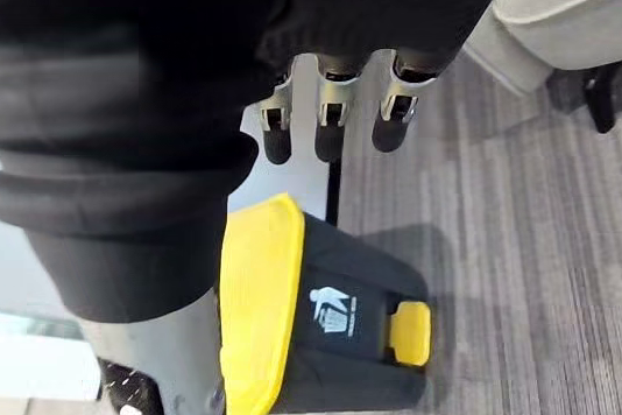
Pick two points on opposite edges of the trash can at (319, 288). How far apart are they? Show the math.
Actual span ≈ 28.8 cm
Edges: (311, 217), (334, 410)
Span in pixels = sqrt((334 - 311)^2 + (410 - 217)^2) = 194 px
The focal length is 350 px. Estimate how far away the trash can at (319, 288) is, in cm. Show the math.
Distance = focal length * actual span / span in pixels = 350 * 28.8 / 194 = 52.0 cm
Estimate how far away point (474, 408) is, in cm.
57.4
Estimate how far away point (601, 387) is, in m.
0.461
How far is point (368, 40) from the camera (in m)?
0.074
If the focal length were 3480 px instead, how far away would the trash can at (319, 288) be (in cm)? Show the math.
Distance = focal length * actual span / span in pixels = 3480 * 28.8 / 194 = 516.6 cm
